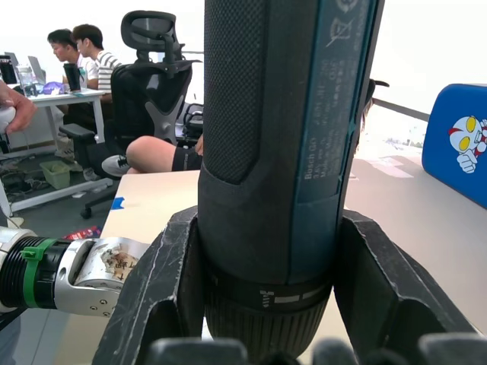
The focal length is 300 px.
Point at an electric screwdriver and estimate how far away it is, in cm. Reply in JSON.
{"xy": [288, 62], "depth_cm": 5.3}
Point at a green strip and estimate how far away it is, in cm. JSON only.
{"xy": [33, 255], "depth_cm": 22.7}
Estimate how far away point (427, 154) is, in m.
0.654
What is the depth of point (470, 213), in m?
0.497
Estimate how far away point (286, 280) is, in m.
0.068
